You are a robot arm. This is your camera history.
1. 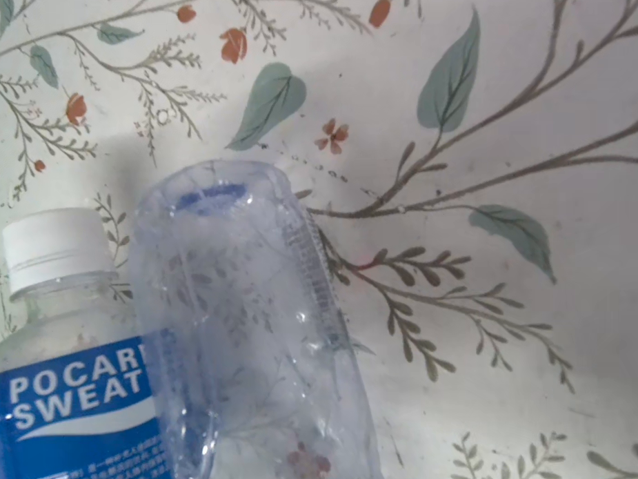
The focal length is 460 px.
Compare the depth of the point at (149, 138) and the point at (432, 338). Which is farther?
the point at (149, 138)
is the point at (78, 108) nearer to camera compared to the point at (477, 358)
no
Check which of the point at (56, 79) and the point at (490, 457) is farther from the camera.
the point at (56, 79)
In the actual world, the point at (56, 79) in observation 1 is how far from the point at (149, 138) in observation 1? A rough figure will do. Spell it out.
six centimetres
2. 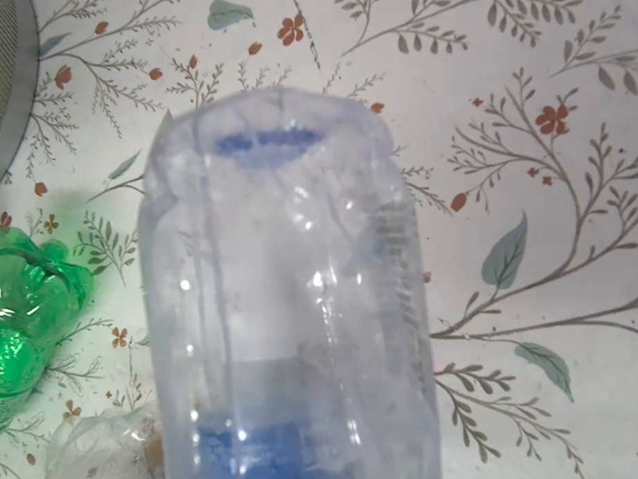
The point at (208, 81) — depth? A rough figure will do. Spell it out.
twenty-eight centimetres
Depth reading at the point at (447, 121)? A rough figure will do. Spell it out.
twenty-three centimetres
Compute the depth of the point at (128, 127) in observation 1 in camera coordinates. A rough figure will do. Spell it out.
eighteen centimetres
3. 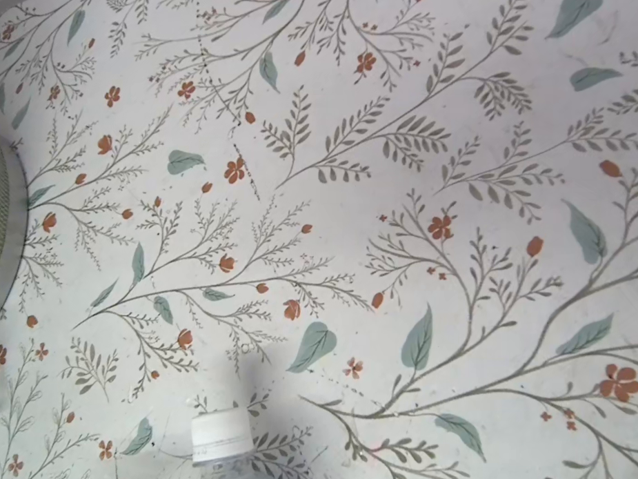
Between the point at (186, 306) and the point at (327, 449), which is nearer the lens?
the point at (327, 449)
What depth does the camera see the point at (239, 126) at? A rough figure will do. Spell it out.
thirty-three centimetres
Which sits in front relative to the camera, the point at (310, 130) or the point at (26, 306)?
the point at (310, 130)
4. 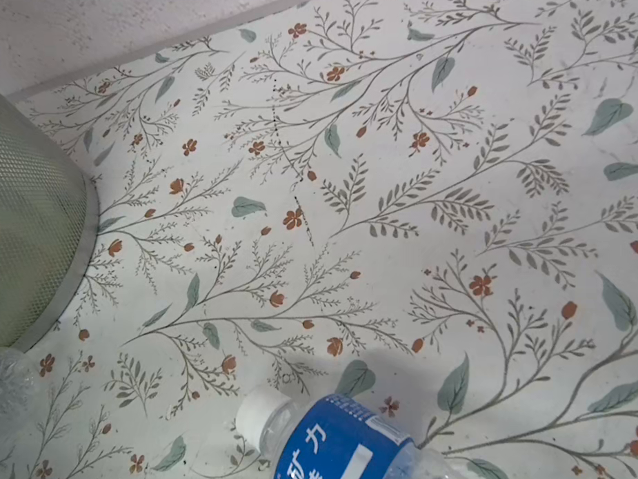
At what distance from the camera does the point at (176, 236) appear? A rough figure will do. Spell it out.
thirty-nine centimetres
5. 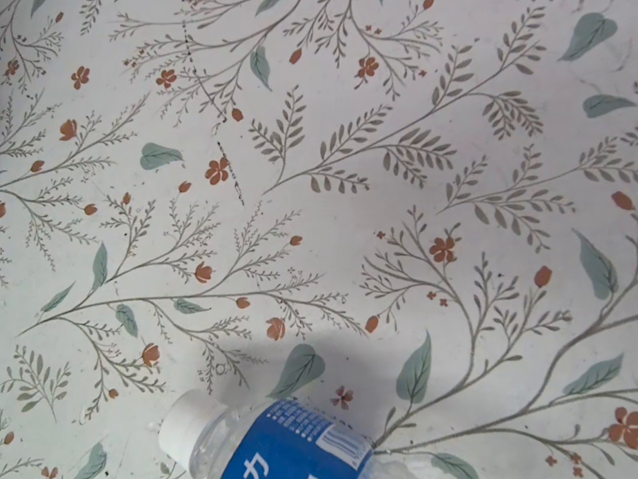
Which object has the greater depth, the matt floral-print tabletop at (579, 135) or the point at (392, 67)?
the point at (392, 67)
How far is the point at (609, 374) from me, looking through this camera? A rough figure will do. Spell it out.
twenty-one centimetres
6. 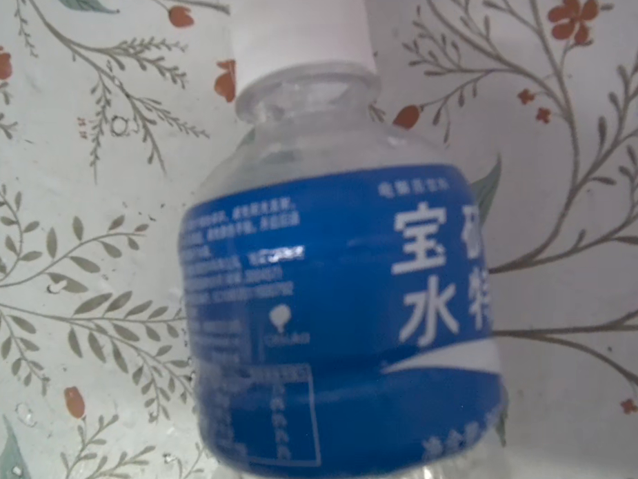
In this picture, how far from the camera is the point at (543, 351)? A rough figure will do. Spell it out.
thirteen centimetres
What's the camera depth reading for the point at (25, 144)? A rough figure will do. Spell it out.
fifteen centimetres
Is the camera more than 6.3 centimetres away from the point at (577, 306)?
yes
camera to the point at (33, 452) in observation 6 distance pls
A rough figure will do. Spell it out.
fifteen centimetres
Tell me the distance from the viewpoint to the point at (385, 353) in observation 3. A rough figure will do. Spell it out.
twenty-six centimetres
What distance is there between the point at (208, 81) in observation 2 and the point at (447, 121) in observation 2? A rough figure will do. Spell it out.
fourteen centimetres
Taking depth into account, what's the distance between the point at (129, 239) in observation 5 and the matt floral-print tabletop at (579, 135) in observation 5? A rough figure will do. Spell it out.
twenty-six centimetres
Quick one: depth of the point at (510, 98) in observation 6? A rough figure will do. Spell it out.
thirteen centimetres
